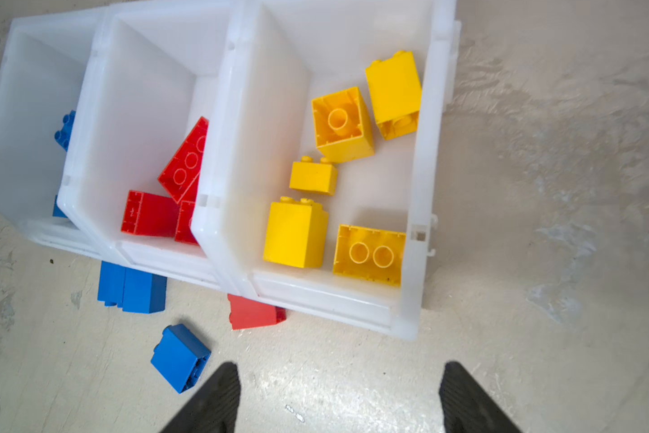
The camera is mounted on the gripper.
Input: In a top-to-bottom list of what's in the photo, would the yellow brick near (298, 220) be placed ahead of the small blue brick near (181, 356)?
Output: yes
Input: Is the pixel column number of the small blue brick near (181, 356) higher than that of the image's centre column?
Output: no
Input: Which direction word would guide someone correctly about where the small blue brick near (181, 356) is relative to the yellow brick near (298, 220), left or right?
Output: left
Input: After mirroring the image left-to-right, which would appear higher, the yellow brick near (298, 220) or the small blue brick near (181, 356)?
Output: the yellow brick
